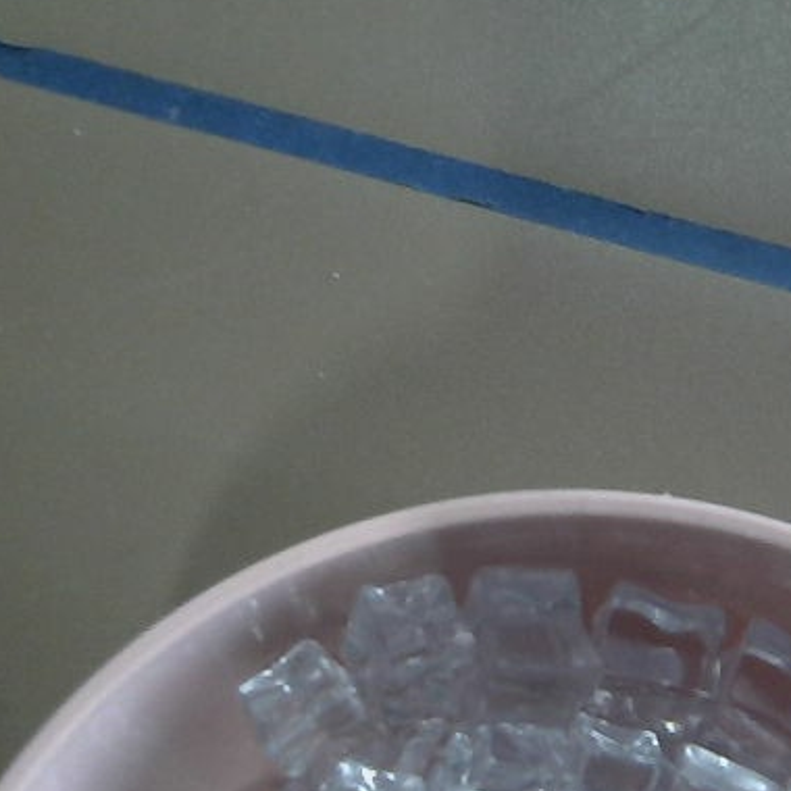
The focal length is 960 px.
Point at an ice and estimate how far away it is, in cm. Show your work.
Position in the image: (525, 613)
Edges: (517, 568), (549, 725)
Size in the image = √((549 − 517)² + (725 − 568)²) = 160 px
True size ≈ 3.2 cm
Depth = focal length × true size / size in the image = 960 × 3.2 / 160 = 19.2 cm
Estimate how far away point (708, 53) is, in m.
0.238
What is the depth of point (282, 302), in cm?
23.8
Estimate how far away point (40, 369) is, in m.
0.240
